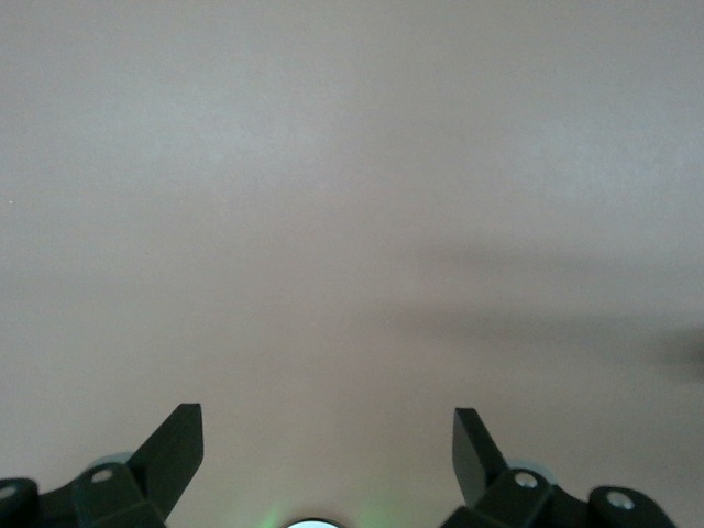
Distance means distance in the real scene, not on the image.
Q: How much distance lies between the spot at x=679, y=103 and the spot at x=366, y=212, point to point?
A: approximately 17.2 in
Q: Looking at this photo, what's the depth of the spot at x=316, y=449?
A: approximately 25.8 in
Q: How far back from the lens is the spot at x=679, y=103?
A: approximately 22.0 in
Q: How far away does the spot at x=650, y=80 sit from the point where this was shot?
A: approximately 21.8 in
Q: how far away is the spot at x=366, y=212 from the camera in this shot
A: approximately 23.1 in
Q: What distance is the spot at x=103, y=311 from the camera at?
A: approximately 24.2 in
